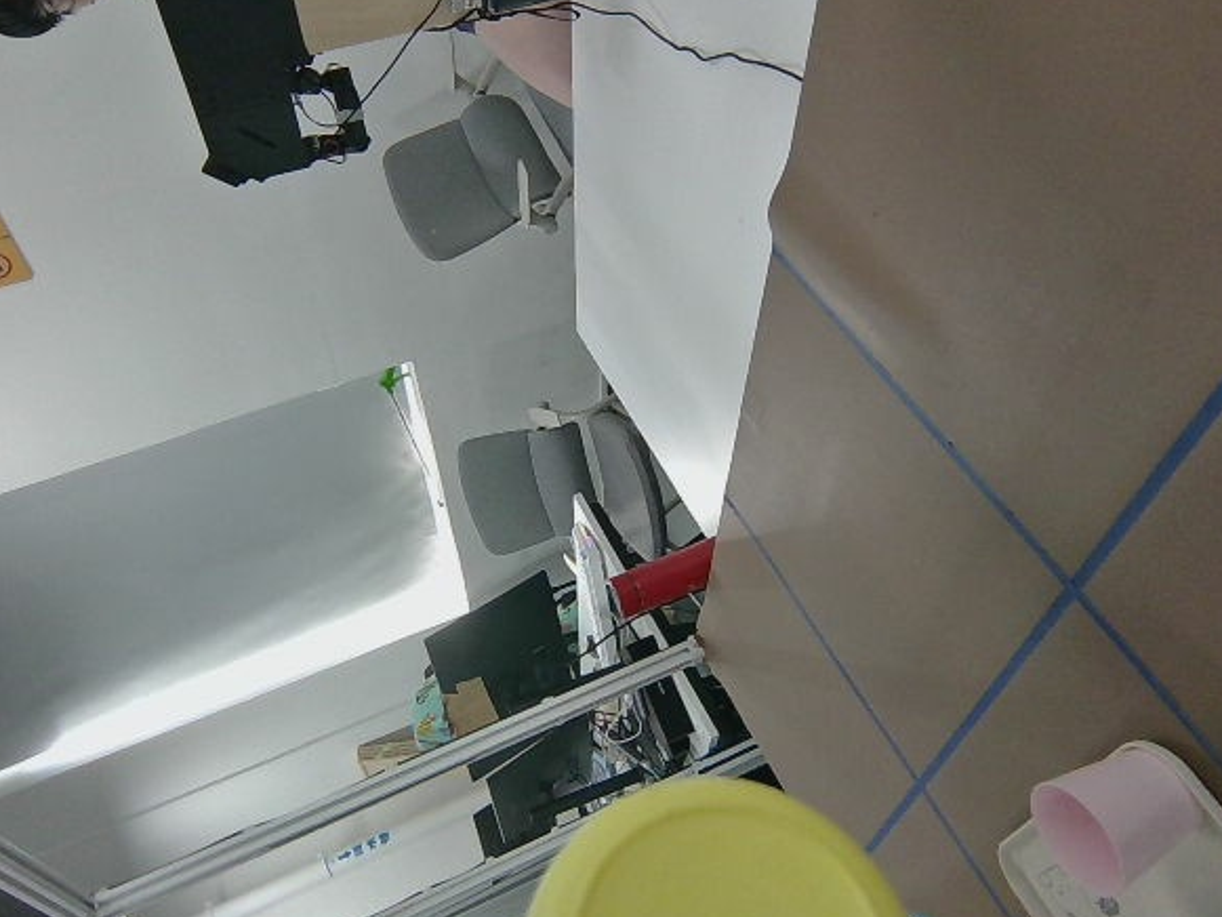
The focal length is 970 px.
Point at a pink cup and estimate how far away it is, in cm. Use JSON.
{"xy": [1111, 819], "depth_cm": 60.0}
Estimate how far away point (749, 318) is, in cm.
122.6
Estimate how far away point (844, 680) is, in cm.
108.2
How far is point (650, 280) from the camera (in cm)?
148.2
